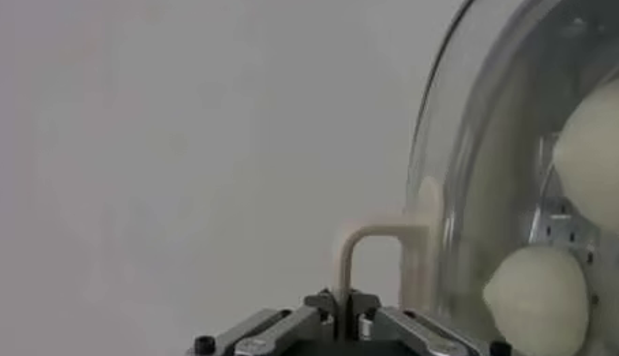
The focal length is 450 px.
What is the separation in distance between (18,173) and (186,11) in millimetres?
216

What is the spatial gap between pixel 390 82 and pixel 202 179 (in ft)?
0.680

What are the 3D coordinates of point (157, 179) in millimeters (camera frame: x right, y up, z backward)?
(-145, -2, -431)

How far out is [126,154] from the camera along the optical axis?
0.427 m

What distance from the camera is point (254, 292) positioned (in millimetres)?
454

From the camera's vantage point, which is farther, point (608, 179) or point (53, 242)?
point (53, 242)

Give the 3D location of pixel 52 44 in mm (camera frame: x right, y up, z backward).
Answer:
(-234, 121, -414)

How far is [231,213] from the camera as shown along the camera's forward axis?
0.442 meters

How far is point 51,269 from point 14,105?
0.155 m

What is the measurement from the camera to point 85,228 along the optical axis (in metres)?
0.429

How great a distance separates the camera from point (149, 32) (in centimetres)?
42.0

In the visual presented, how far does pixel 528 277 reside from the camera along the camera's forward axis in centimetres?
25.3

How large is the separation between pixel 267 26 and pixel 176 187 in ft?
0.577

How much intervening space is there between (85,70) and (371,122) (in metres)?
0.273

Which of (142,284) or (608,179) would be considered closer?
(608,179)

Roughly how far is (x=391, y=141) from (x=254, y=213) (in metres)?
0.156

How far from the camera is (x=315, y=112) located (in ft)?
1.450

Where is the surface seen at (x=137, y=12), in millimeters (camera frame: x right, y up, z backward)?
(-158, 151, -418)

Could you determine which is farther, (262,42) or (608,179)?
(262,42)

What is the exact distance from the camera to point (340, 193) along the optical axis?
45.5 cm

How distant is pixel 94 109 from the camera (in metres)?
0.421
